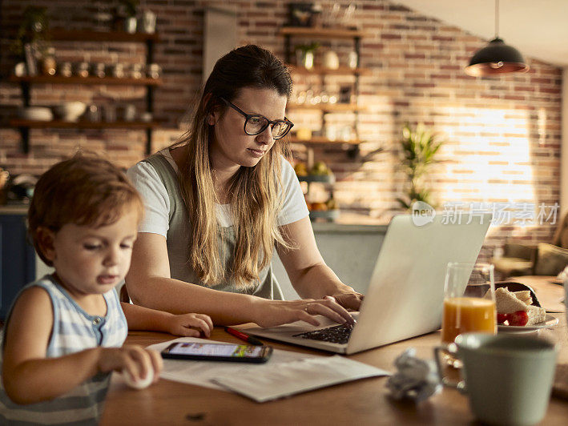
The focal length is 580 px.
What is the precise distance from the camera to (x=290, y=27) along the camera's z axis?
5683mm

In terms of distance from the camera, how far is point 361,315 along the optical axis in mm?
915

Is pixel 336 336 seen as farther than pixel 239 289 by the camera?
No

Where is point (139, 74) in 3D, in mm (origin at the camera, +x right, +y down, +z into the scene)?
(-1352, -1303, 5420)

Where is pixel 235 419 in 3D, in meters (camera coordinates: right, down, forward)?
(-0.06, 0.24, 0.67)

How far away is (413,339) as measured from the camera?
43.7 inches

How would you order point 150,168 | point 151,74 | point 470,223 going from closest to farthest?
point 470,223 < point 150,168 < point 151,74

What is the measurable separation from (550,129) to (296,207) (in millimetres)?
5302

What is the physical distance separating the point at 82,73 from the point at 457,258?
4.99m

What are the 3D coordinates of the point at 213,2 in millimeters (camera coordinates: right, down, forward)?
(-697, -2087, 5734)

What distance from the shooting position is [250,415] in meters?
0.69

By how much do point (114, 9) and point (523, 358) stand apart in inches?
217

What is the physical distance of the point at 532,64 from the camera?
6146 millimetres

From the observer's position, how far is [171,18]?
18.6ft

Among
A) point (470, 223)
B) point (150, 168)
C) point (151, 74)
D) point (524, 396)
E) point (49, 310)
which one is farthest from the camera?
point (151, 74)

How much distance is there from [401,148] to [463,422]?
5462 millimetres

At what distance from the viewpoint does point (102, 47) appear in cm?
558

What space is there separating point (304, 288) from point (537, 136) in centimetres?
530

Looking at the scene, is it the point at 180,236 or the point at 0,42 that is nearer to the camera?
the point at 180,236

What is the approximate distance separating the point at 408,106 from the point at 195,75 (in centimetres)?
218

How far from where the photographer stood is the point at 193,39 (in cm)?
569

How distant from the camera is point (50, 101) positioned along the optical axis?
5.51 meters

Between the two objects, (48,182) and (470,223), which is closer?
(48,182)
